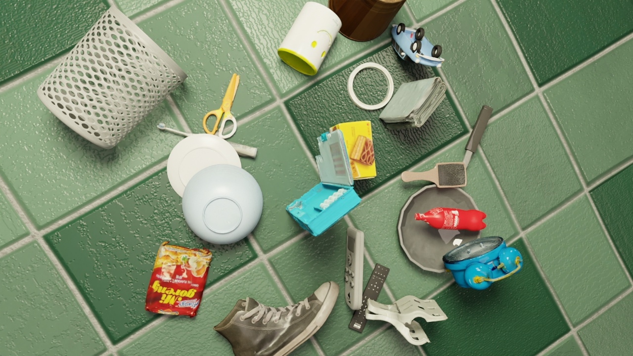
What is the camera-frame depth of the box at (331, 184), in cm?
78.1
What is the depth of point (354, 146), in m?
0.832
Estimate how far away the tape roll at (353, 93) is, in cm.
90.2
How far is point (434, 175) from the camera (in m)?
0.878
